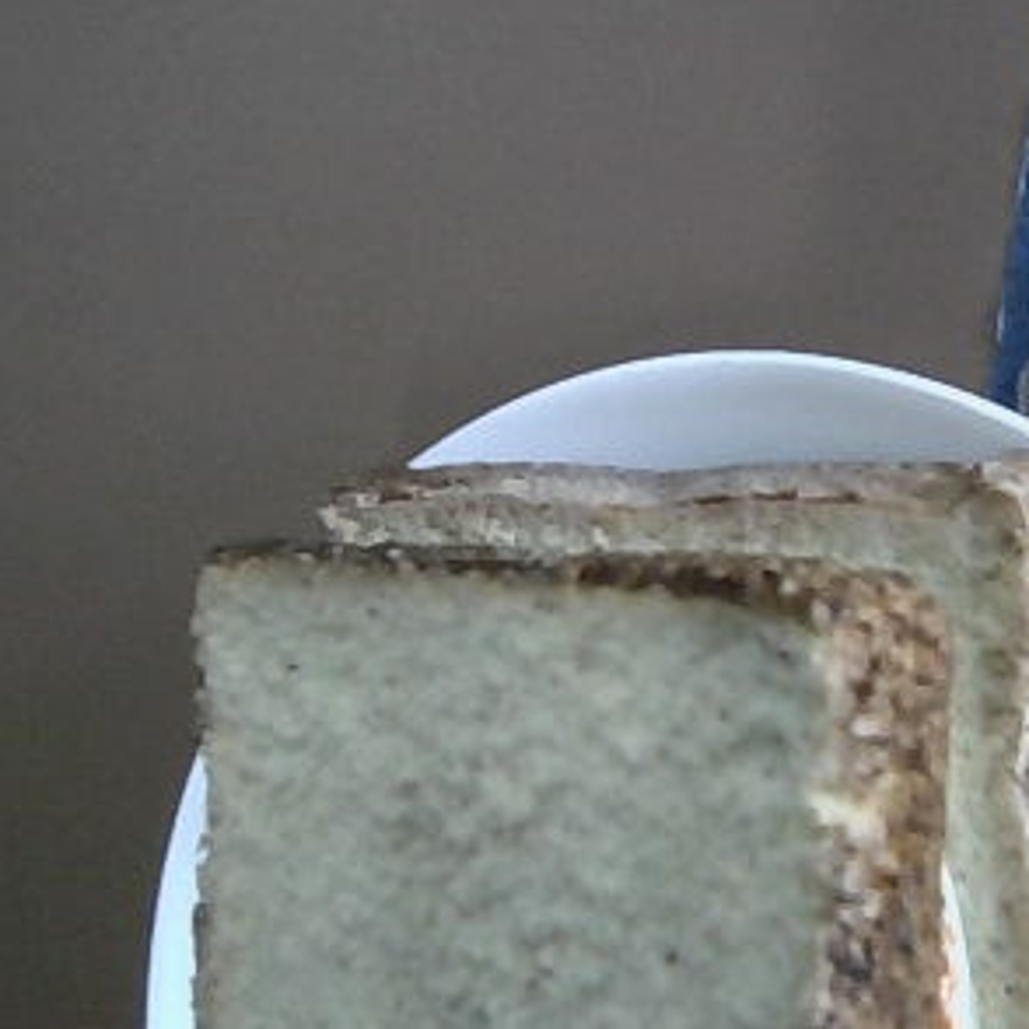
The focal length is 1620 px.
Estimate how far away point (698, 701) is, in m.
0.142
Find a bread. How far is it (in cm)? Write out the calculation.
Pixel: (575, 838)
Opposite edges: (200, 926), (939, 936)
Apparent size = sqrt((939 - 200)^2 + (936 - 926)^2) = 739 px
Physical size ≈ 7.1 cm
Distance = focal length * physical size / apparent size = 1620 * 7.1 / 739 = 15.6 cm
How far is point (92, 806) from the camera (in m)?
0.326
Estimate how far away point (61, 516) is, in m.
0.341
